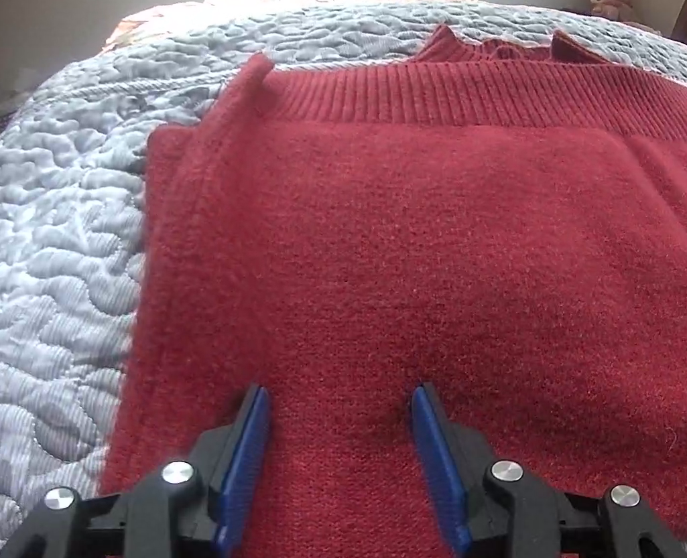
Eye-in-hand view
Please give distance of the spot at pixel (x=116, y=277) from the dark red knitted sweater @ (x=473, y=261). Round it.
~6 in
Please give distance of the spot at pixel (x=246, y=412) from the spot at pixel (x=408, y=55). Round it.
~11 in
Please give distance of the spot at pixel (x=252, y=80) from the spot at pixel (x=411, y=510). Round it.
~9 in
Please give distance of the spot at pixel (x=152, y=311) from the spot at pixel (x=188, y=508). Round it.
~3 in
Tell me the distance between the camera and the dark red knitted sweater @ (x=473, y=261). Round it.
~6 in
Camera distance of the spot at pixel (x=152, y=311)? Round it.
~5 in
